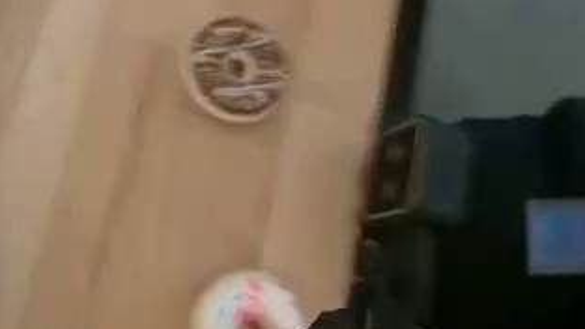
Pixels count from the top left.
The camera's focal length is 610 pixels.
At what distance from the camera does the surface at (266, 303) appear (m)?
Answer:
0.268
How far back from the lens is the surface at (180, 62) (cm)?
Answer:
29.5
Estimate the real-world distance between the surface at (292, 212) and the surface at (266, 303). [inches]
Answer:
1.9
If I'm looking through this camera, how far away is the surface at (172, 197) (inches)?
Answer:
10.9
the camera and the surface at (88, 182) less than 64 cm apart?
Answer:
yes
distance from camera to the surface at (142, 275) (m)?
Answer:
0.263
